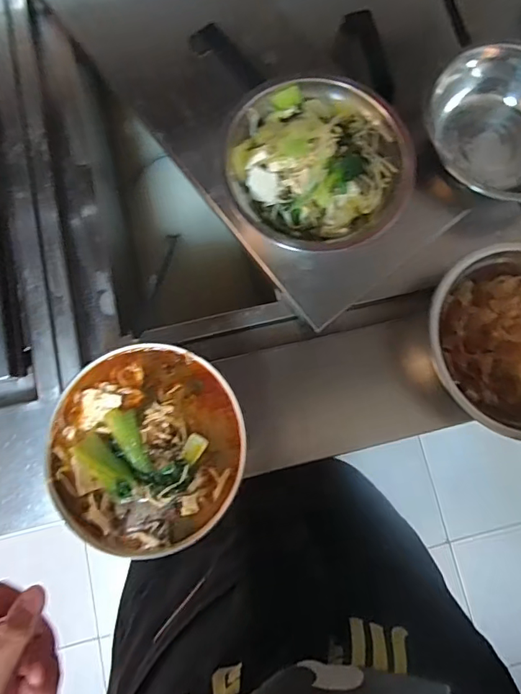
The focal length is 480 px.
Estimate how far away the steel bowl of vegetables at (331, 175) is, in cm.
50.7
